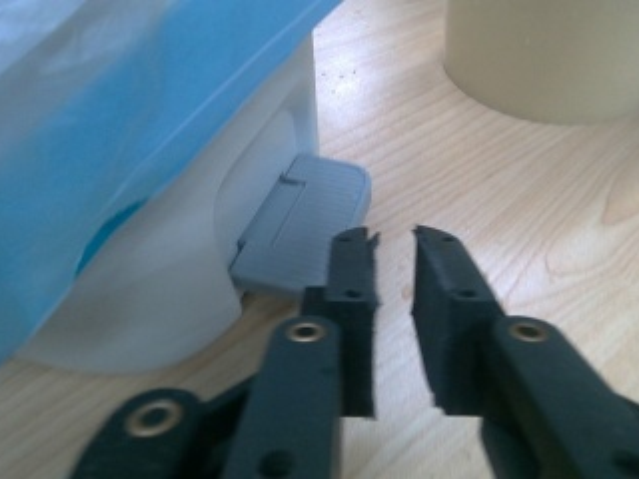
[request] Depth estimate for the spot at pixel (388, 30), please.
[reply] 0.326 m
[request] I'd like the distance from the camera to the spot at pixel (2, 392).
[reply] 0.180 m
[request] nearer the camera? the spot at pixel (524, 60) or the spot at pixel (360, 110)
[reply] The spot at pixel (524, 60)
[request] am i right that the spot at pixel (504, 290) is further from camera than the spot at pixel (322, 406)
Answer yes or no.
[reply] Yes
